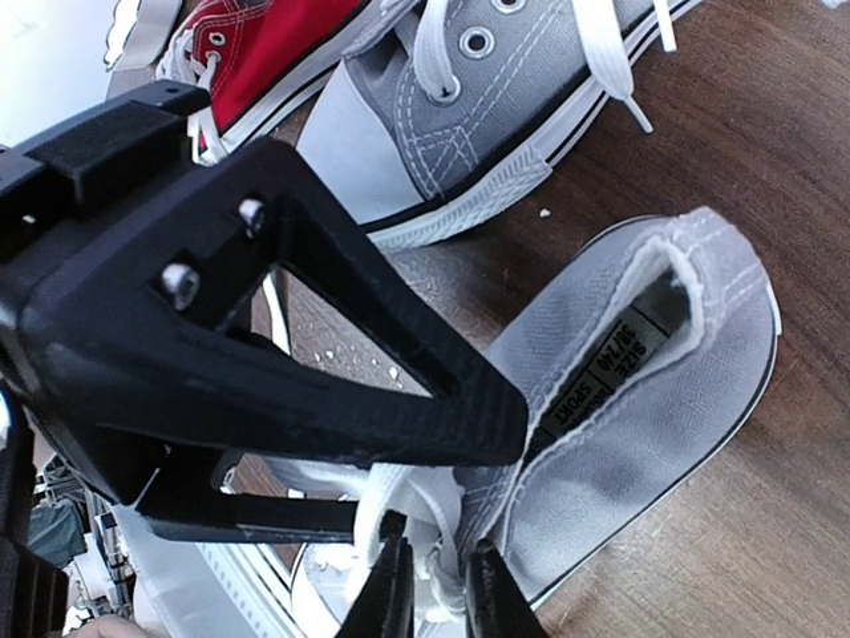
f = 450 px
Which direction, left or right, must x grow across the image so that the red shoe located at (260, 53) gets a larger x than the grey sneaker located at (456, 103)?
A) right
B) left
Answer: B) left
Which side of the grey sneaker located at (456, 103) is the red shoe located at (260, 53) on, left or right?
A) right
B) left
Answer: B) left
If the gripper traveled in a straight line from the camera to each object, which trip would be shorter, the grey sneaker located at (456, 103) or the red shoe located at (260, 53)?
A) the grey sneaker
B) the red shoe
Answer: A) the grey sneaker
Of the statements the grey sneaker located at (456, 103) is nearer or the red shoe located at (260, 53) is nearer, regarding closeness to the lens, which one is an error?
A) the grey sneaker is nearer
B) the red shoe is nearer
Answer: B) the red shoe is nearer
